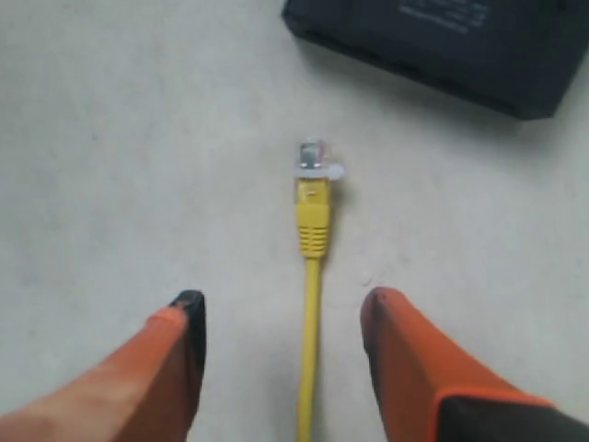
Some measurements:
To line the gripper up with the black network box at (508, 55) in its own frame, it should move 2.4 in to the right and 2.6 in up.
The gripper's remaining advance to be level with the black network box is 1.3 in.
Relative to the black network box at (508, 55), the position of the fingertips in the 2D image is lower.
